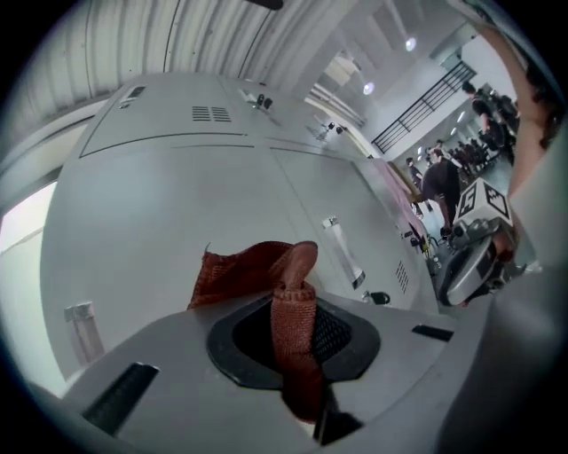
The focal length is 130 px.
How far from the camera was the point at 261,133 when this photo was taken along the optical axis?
0.213 meters

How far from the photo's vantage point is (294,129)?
0.287m

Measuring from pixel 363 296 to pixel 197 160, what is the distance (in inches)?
11.06

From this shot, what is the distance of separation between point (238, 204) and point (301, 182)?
0.359 ft

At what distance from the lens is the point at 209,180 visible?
128 millimetres

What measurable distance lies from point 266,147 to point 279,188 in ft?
0.284

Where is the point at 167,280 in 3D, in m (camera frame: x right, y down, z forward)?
(-0.089, 0.041, 0.077)

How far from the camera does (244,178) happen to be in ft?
0.498

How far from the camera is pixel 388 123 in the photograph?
3758mm

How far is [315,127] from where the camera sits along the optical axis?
37.7 cm

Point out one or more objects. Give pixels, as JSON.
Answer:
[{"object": "pale grey locker door", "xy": [151, 195]}, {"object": "rust-red mesh cloth", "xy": [253, 267]}]

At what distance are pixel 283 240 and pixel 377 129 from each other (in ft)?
22.363

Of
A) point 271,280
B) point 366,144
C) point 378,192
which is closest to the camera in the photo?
point 271,280

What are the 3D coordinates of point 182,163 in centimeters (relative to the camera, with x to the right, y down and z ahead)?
(-11.6, -7.0, 12.0)

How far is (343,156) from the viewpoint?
36.7 cm

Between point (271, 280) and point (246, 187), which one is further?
point (246, 187)

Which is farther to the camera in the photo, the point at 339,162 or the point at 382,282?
the point at 339,162

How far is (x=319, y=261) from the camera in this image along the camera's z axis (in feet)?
0.504
